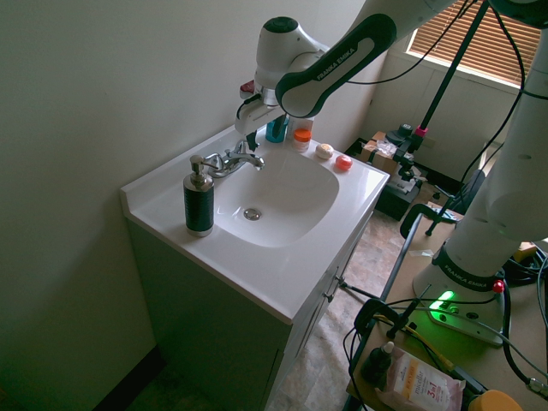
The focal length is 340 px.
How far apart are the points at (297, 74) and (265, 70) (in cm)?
11.6
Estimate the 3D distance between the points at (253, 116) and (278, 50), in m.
0.175
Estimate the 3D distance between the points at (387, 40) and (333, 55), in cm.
9.0
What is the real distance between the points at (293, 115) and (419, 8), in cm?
27.7
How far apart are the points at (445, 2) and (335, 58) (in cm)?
18.0
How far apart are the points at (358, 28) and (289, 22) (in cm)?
18.7
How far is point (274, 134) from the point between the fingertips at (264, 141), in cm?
4.0
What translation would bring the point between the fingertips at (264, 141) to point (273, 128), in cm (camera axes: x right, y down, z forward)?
2.7, -3.7, 0.2
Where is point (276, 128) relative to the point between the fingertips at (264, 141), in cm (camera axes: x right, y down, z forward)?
3.7, -3.6, -1.3
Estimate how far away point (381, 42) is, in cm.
55.3
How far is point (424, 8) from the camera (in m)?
0.528
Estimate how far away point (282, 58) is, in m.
0.703
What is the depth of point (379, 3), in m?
0.537
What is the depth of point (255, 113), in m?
0.810
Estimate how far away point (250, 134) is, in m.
0.891
